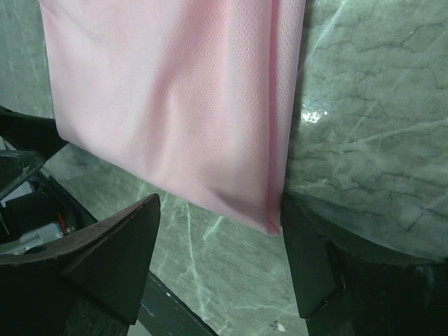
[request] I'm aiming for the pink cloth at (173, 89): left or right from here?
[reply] left
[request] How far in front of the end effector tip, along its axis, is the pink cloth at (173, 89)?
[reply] 4.9 cm
